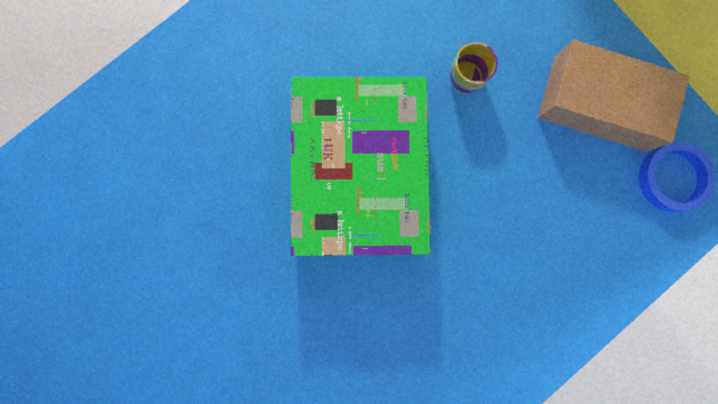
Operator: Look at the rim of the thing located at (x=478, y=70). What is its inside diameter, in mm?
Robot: Approx. 52 millimeters.
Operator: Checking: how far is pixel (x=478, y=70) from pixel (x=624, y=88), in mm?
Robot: Approx. 197 millimeters.
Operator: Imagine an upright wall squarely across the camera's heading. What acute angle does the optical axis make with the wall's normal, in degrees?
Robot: Approx. 85°.
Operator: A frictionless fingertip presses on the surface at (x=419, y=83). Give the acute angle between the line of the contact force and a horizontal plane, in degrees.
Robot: Approx. 89°.
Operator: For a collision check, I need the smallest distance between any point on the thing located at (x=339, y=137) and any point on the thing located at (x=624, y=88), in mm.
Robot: Approx. 174 millimeters.
